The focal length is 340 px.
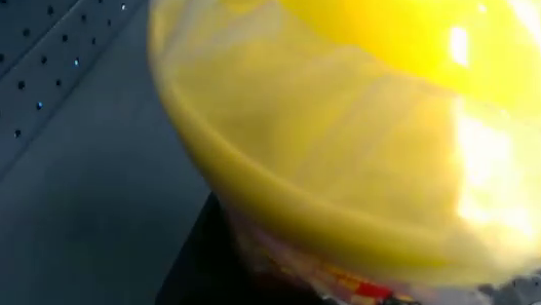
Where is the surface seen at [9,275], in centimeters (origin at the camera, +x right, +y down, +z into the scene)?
(-16.0, 7.6, 21.8)

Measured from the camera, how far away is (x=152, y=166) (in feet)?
0.85

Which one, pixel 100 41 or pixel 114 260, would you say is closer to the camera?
pixel 114 260

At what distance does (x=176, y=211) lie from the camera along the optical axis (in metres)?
0.24

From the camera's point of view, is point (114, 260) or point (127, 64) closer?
point (114, 260)

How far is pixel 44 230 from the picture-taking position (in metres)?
0.23

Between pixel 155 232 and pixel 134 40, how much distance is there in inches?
7.69

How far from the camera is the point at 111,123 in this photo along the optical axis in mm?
279

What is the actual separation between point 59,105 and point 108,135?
0.165 ft

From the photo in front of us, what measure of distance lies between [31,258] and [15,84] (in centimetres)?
11.7

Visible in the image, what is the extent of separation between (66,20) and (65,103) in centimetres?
6.5

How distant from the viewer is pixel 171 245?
0.757ft

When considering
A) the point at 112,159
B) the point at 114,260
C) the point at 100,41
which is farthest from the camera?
the point at 100,41

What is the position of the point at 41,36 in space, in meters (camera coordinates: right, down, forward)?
(-0.164, -0.083, 0.252)

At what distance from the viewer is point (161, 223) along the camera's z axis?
9.38 inches

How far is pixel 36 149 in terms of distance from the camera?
0.26 meters

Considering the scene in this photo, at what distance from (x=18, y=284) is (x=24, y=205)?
0.174ft

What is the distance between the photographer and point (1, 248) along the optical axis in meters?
0.23

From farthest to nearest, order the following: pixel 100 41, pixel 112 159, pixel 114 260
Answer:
pixel 100 41
pixel 112 159
pixel 114 260

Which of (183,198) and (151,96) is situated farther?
(151,96)

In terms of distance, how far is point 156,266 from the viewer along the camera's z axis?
224 millimetres

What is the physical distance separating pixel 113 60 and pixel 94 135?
0.08 meters

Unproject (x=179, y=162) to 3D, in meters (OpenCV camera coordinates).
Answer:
(-0.069, 0.008, 0.263)
